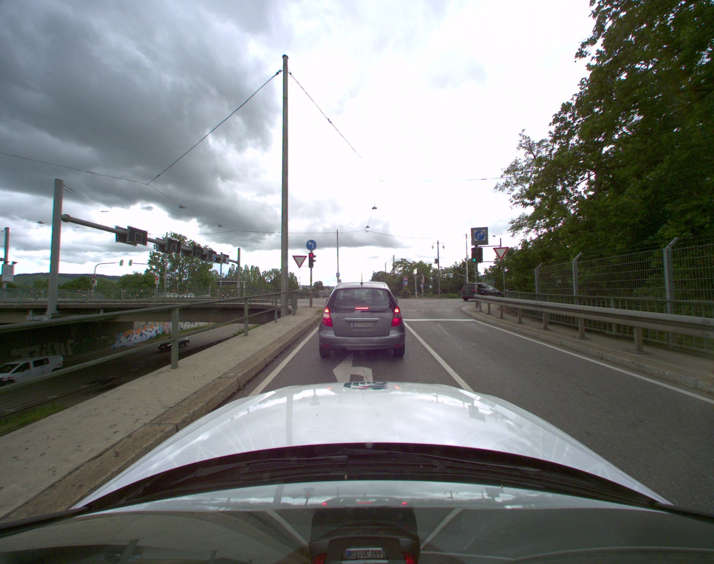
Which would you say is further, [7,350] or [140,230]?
[7,350]

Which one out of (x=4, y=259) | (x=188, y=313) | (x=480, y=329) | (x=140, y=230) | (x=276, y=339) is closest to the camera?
(x=276, y=339)

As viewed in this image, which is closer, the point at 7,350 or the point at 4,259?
the point at 7,350

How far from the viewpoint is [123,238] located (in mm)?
21856

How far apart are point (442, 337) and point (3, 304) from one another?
26.9 m

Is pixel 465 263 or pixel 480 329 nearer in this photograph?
pixel 480 329

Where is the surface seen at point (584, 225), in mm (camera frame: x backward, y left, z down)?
(-9979, -8323, -2041)

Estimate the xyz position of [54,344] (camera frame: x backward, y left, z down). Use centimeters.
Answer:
(-2923, 3370, 696)

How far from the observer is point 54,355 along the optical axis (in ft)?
80.1

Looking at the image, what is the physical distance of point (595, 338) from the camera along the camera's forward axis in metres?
6.45

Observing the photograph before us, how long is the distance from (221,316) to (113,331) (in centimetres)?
3063

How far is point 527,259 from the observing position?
14198mm

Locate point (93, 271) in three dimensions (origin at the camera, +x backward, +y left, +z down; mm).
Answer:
(-44097, 44360, -1497)

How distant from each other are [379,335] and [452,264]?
48.7 meters

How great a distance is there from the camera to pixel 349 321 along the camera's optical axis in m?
5.27

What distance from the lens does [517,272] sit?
1536 cm

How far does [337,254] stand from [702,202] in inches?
1653

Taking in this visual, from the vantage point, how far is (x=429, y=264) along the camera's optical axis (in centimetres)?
5975

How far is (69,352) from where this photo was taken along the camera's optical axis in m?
30.7

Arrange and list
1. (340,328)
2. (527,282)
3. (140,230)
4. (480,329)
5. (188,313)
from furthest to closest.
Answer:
(140,230) > (188,313) > (527,282) > (480,329) > (340,328)

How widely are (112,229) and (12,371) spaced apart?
49.2ft

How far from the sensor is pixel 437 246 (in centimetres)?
2937

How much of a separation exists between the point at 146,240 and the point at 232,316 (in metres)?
12.7
